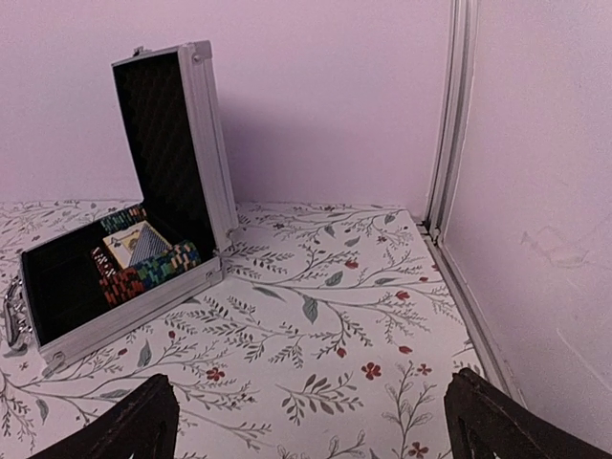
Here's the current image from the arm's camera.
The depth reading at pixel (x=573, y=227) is 21.4 cm.
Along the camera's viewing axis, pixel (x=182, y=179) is 34.1 cm out.
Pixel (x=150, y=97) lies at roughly 30.6 cm from the camera.
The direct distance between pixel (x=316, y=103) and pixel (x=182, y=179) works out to 22.1 cm.
